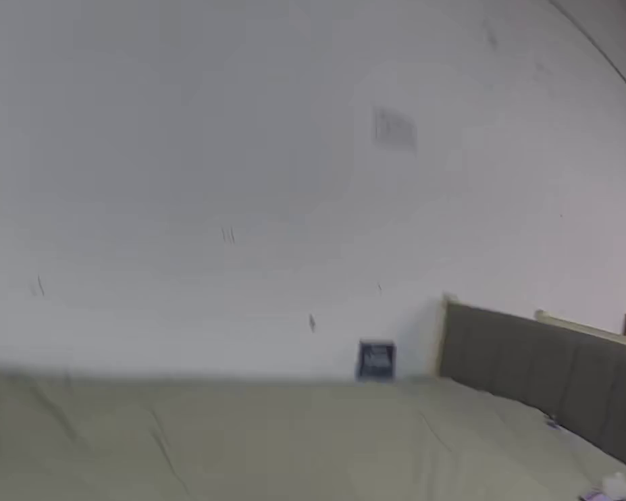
In this image, the depth of the spot at (283, 42) is roughly 41.4 inches.
The distance from the spot at (283, 42) to the spot at (354, 65) is 8.7 inches.
From the spot at (203, 221) to the spot at (316, 115) it is 17.5 inches.
Taking depth into account, the spot at (202, 254) and the spot at (184, 217) are 4.1 inches apart.
In camera coordinates, the spot at (202, 254) has a depth of 38.1 inches.
From the viewpoint of this photo, the spot at (184, 217) is 37.4 inches away.
The spot at (316, 115) lies at roughly 42.8 inches from the camera.
